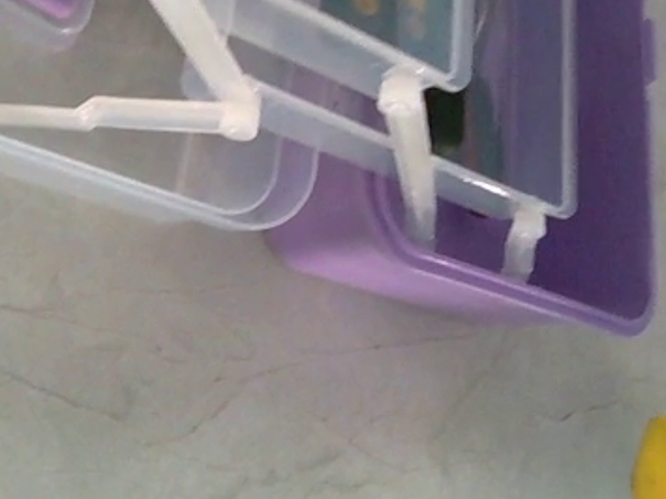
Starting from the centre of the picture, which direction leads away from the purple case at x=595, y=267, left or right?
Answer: left
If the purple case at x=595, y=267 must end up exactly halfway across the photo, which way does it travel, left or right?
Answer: left
